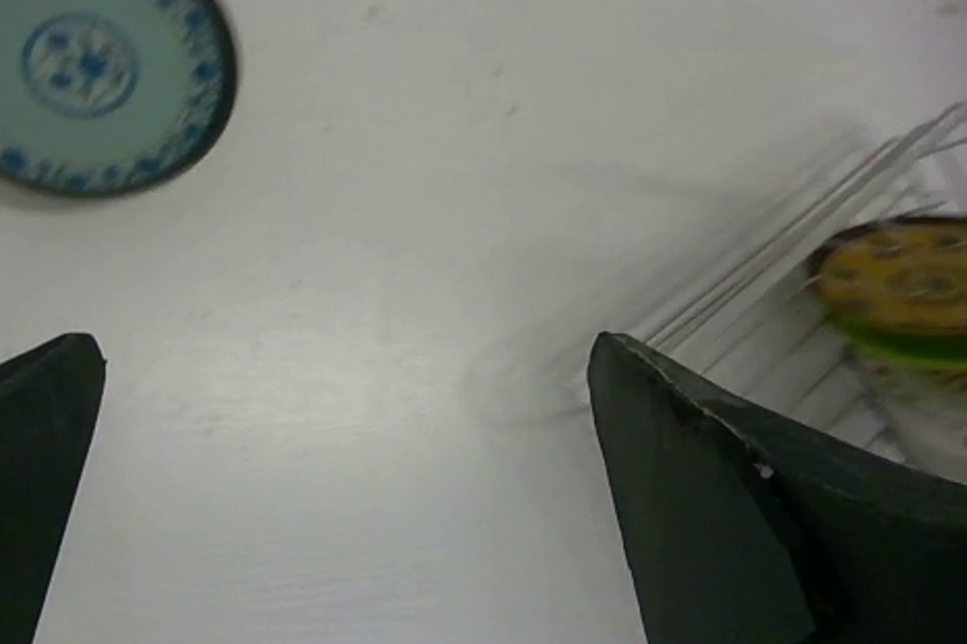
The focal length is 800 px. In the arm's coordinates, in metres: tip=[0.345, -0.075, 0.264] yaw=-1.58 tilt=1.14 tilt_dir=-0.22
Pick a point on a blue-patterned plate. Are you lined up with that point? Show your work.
Blue-patterned plate: at (71, 54)
Spot straight below the gripper: (138, 402)
Error right in the picture ≈ -0.044 m
Error up in the picture ≈ 0.165 m
Picture right, in the arm's axes = (cos(yaw), sin(yaw)) = (cos(-1.58), sin(-1.58)) = (-0.009, -1.000)
Picture up, in the arm's axes = (-sin(yaw), cos(yaw)) = (1.000, -0.009)
Move = error right · picture right + error up · picture up = -0.044 · (-0.009, -1.000) + 0.165 · (1.000, -0.009) = (0.165, 0.043) m
Goal = tip + move = (0.345, -0.075) + (0.165, 0.043) = (0.510, -0.032) m
Length of the move = √(0.165² + 0.043²) = 0.171 m
Lined up (within 0.02 m)? 0.171 ≥ 0.02, so no
